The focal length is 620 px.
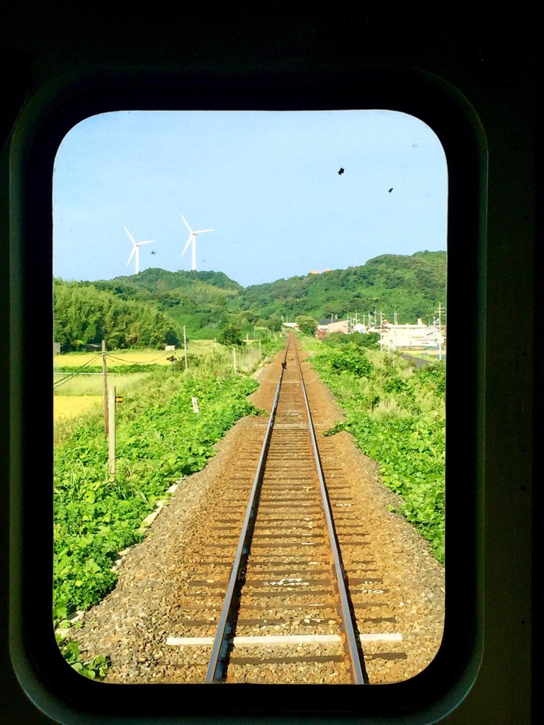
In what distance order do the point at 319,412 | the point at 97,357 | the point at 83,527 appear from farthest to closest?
the point at 319,412 → the point at 97,357 → the point at 83,527

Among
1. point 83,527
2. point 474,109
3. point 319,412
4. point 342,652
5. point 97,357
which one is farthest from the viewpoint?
point 319,412

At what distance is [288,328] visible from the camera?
2009 cm

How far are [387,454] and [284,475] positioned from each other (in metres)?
1.50

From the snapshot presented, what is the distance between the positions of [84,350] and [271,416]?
20.7ft

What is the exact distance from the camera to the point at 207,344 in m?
14.8

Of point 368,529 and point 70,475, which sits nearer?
point 368,529

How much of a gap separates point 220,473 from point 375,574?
3311mm

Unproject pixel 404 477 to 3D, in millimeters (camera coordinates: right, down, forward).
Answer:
(1406, 1218, 6605)

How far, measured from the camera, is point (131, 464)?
24.0ft

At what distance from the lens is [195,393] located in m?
14.8

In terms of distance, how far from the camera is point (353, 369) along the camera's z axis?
19031mm

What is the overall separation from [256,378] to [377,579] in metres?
15.8

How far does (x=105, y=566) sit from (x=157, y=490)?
2.17 metres

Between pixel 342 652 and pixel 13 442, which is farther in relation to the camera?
pixel 342 652

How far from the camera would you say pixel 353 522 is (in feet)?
17.2

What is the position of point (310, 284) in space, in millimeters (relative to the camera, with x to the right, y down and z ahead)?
(344, -690, 5555)

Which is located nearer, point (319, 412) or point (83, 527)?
point (83, 527)

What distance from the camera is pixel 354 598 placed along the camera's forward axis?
12.1 feet

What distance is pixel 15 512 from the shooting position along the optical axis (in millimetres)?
1632

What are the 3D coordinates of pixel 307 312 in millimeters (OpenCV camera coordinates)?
(448, -637, 7965)

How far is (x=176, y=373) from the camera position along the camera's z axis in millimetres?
14617

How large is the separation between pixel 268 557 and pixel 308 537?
57 cm
